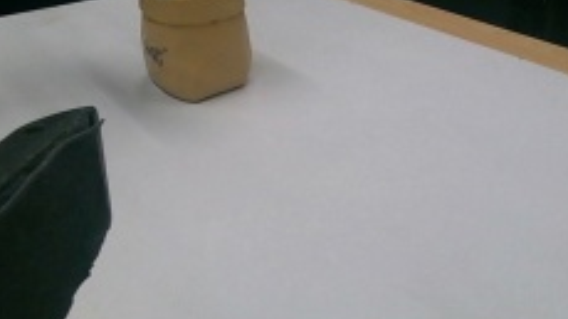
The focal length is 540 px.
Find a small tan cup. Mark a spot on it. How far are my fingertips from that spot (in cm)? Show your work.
Where the fingertips would meet: at (357, 130), depth: about 11.2 cm
Small tan cup: at (193, 21), depth: about 35.0 cm
Ahead = object depth - fingertip depth = 35.0 - 11.2 = 23.8 cm
Right of the fingertips: about -8.7 cm
Down from the fingertips: about -5.4 cm
Total distance = sqrt(ahead^2 + right^2 + down^2) = sqrt(23.8^2 + (-8.7)^2 + (-5.4)^2) = 25.9 cm
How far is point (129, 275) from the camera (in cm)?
23.1
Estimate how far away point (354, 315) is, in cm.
21.2
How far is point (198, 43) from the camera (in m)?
0.356
